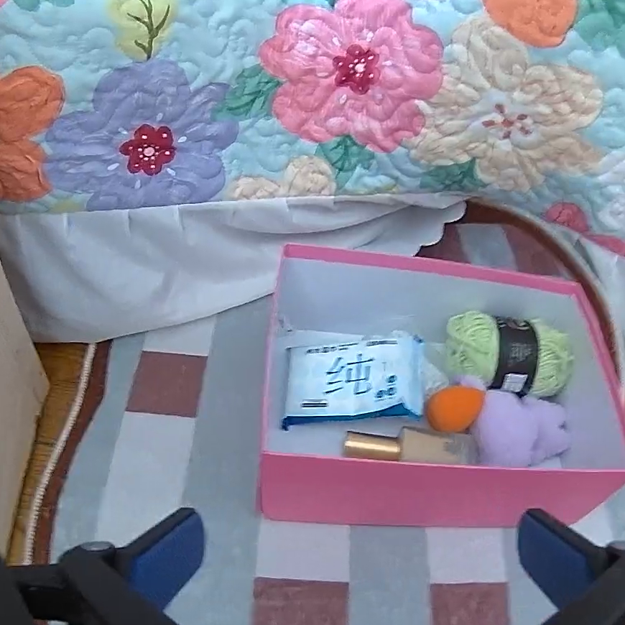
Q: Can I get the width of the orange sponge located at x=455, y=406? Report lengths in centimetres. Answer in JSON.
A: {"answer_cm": 4.6}
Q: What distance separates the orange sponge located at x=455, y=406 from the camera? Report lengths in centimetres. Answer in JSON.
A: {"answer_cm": 44.5}
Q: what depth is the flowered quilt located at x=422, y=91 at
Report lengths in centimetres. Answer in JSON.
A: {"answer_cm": 37.9}
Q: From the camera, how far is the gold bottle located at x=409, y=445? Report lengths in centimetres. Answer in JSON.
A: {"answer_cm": 43.4}
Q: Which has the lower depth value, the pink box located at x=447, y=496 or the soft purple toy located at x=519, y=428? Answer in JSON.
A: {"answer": "pink box"}
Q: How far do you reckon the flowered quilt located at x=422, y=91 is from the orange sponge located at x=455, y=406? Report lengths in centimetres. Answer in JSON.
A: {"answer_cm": 26.2}
